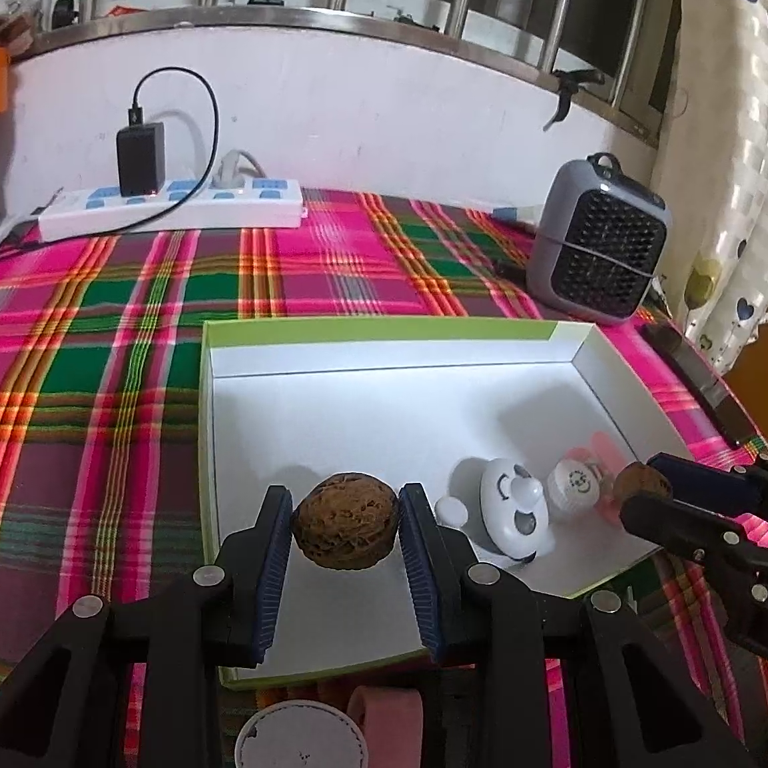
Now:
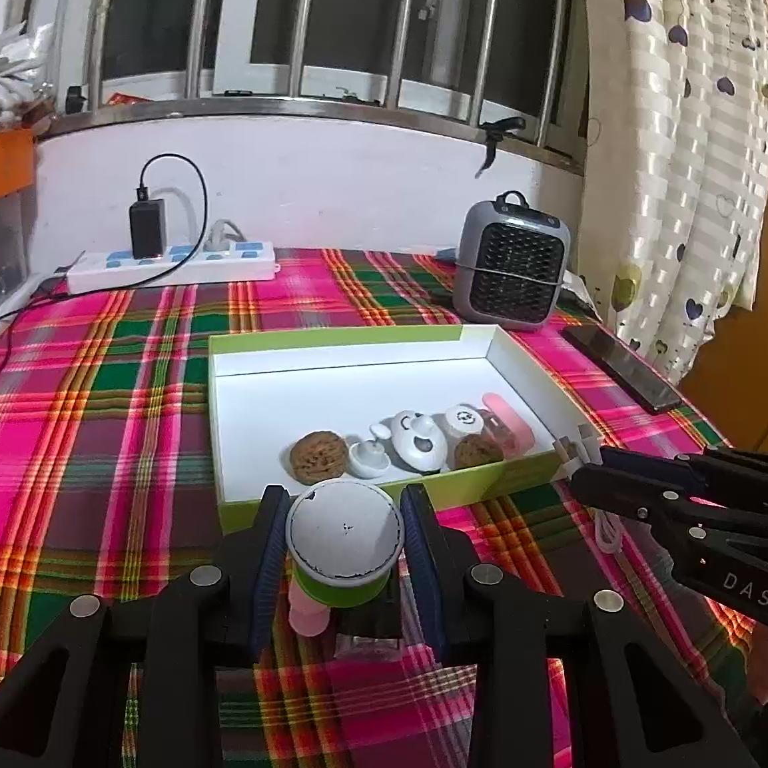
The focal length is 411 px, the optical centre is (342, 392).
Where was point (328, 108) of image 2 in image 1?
[376, 26]
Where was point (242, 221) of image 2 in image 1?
[262, 154]
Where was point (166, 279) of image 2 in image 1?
[160, 223]
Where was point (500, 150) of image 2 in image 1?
[574, 103]
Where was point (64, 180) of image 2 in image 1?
[46, 106]
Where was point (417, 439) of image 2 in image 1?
[518, 515]
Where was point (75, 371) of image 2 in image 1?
[26, 358]
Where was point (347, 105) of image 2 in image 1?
[400, 26]
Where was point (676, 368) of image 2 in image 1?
[717, 366]
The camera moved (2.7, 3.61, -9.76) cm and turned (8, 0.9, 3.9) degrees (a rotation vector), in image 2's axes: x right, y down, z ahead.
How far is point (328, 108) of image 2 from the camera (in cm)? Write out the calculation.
Same point in image 1: (376, 26)
Lens distortion: too large to triangulate
Depth by eye ~ 46.1 cm
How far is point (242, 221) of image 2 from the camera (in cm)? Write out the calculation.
Same point in image 1: (262, 154)
Lens distortion: too large to triangulate
Depth by eye ~ 52.9 cm
